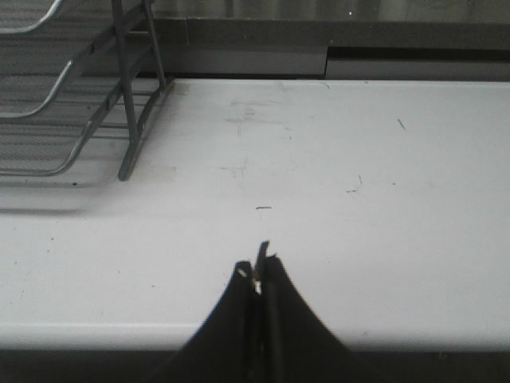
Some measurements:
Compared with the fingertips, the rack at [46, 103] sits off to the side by 17.1 centimeters left.
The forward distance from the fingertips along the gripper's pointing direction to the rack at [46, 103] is 22.2 centimeters.
